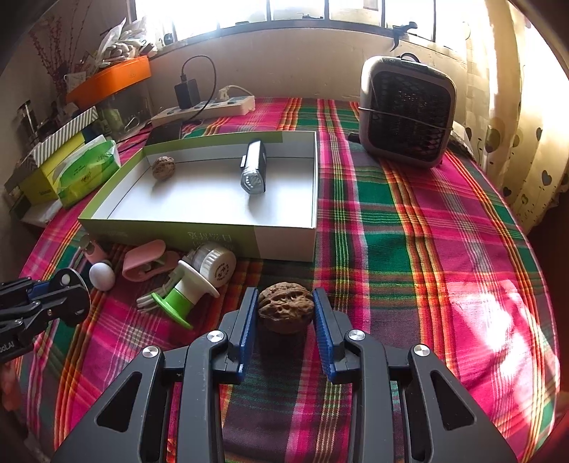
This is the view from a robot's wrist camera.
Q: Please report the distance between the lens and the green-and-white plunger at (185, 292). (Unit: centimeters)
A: The depth is 11.8 centimeters.
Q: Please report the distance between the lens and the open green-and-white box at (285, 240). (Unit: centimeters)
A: The depth is 13.7 centimeters.
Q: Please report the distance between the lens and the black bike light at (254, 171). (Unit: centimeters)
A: The depth is 18.7 centimeters.
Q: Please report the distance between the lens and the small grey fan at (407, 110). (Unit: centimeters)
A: The depth is 18.4 centimeters.
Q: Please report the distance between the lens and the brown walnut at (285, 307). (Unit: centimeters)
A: The depth is 10.4 centimeters.
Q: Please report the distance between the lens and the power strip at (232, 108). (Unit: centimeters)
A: The depth is 37.1 centimeters.
